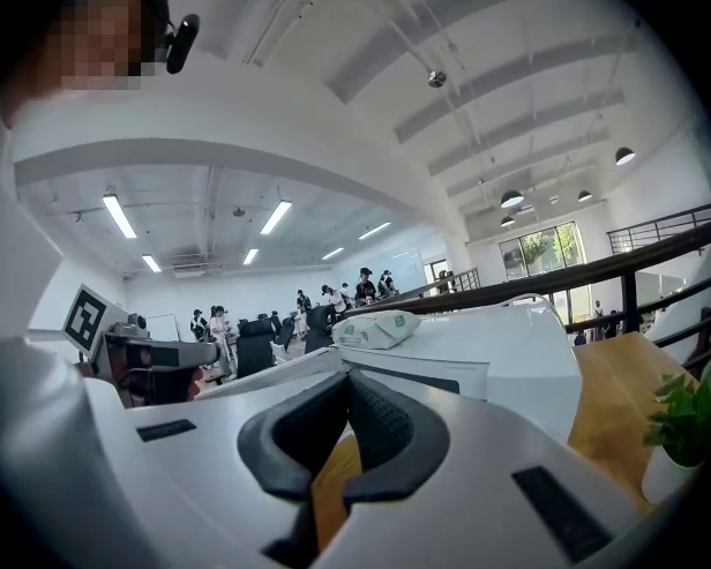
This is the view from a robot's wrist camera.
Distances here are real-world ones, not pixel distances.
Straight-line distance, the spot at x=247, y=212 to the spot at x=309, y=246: 240 centimetres.
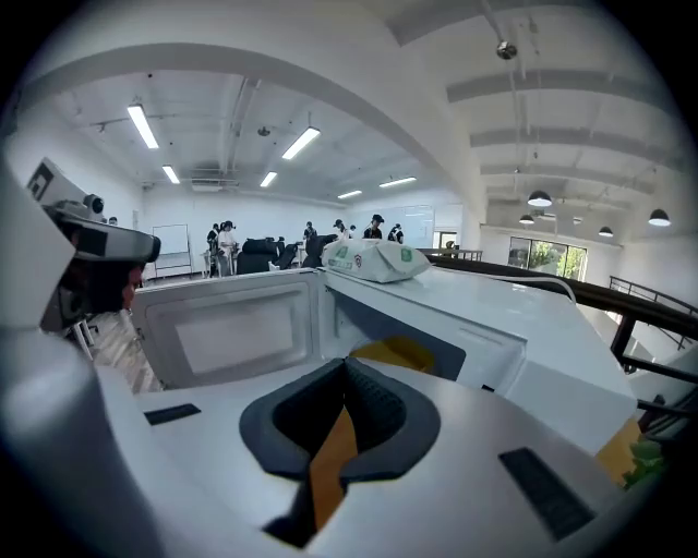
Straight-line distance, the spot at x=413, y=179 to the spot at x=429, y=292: 493 centimetres.
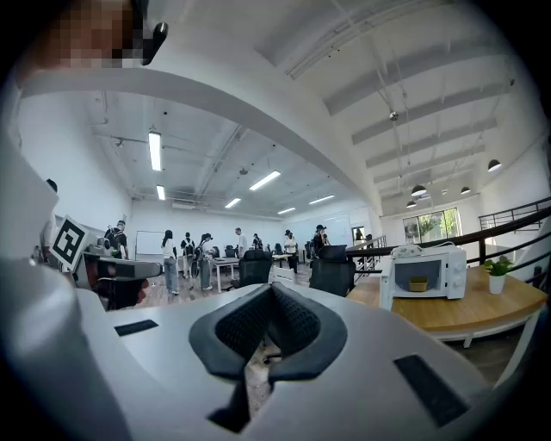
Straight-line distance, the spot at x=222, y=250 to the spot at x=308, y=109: 571 centimetres.
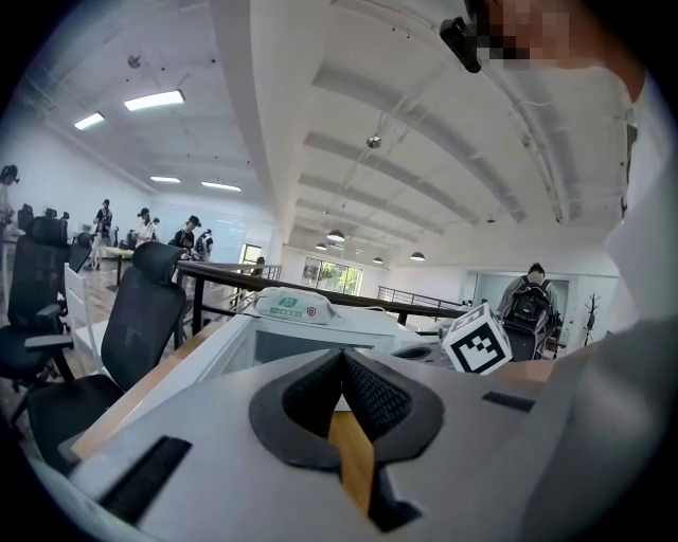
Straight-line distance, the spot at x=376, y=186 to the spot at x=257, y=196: 344 centimetres.
